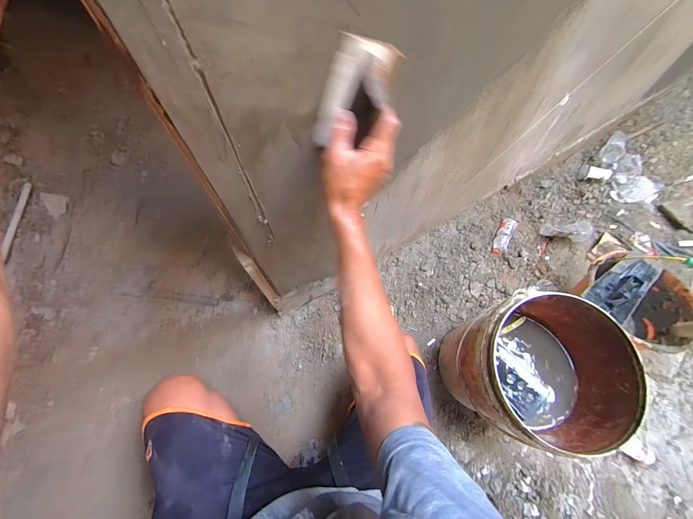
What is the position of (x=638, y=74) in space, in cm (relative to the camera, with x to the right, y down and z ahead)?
(94.0, -59.6, 95.0)

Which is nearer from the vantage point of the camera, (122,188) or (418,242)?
(418,242)

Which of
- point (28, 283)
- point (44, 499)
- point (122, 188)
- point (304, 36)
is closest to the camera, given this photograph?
point (304, 36)

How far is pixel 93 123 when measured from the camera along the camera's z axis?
1.239 meters

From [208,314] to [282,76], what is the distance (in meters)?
0.752

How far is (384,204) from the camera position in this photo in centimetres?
70.2

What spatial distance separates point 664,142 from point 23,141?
8.565 feet

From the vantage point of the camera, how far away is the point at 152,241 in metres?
1.006

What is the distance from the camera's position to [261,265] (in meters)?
0.616

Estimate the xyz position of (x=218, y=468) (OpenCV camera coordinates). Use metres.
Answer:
(-0.236, 0.387, 0.546)

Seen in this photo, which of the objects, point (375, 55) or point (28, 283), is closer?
point (375, 55)

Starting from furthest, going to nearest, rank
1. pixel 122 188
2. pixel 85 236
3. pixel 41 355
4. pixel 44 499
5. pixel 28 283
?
pixel 122 188 → pixel 85 236 → pixel 28 283 → pixel 41 355 → pixel 44 499

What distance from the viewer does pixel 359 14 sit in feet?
1.065

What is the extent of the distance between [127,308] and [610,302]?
4.400ft

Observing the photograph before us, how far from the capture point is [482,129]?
2.220ft

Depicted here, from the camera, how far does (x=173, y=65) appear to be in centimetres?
27.1

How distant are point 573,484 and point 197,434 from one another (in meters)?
0.939

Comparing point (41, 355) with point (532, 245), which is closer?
point (41, 355)

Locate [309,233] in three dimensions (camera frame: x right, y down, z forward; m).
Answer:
(-0.076, -0.052, 0.598)

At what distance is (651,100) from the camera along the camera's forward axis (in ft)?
4.100

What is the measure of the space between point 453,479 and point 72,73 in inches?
78.69

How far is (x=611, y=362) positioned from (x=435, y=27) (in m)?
0.716

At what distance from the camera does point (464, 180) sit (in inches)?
33.16
